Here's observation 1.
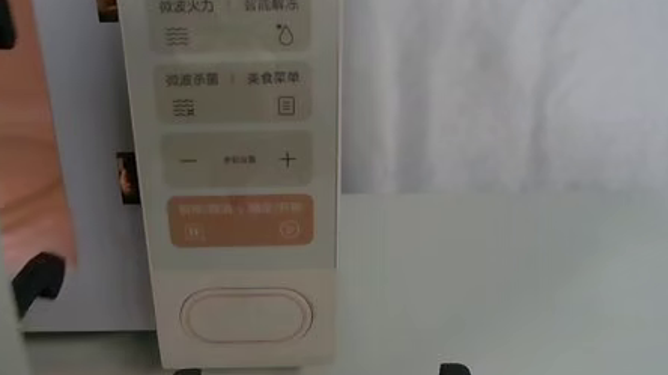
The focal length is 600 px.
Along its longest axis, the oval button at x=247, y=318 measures 58 mm.
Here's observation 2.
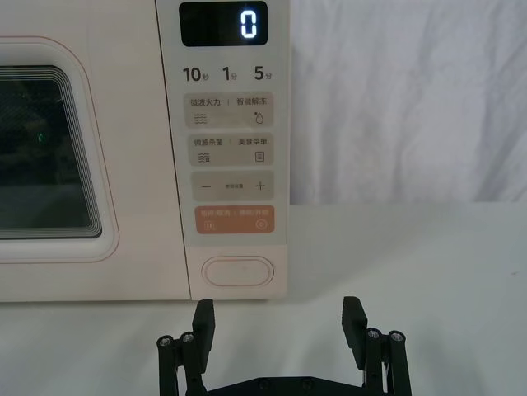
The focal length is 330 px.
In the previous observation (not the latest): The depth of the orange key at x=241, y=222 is 244 mm.
